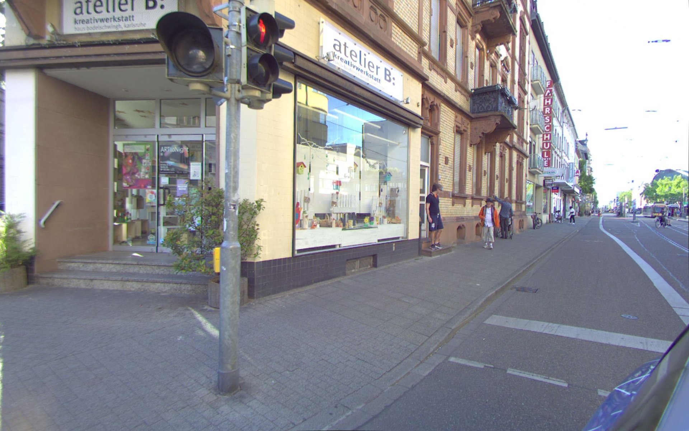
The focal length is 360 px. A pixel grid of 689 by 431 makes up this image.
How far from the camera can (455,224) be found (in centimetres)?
1189

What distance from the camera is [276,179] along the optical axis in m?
5.23

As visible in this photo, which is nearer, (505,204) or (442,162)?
(442,162)

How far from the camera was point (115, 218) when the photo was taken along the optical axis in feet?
26.2

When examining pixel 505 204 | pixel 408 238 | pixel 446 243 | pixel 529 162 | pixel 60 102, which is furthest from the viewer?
pixel 529 162

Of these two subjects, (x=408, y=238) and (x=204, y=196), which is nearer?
(x=204, y=196)

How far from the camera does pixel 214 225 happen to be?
15.0 feet

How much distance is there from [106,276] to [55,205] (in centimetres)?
153

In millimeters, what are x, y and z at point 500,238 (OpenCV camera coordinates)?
(6724, 1101, 14914)

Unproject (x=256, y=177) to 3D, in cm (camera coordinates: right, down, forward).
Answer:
(-116, -45, 496)

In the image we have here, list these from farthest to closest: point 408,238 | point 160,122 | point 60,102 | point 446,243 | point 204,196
point 446,243
point 160,122
point 408,238
point 60,102
point 204,196

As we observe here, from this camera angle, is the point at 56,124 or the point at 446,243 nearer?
the point at 56,124

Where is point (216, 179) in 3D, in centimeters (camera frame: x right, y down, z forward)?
(-173, -42, 499)

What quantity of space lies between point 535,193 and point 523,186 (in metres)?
5.93

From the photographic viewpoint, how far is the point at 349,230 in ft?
22.4

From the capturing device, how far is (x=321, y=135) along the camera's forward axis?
1098cm

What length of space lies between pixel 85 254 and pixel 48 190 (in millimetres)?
1152

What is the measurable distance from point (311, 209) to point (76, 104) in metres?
4.29

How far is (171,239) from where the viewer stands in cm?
432

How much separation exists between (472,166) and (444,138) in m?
2.97

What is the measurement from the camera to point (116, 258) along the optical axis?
18.9 ft

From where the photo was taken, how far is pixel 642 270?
884cm

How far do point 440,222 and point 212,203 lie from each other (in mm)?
6823
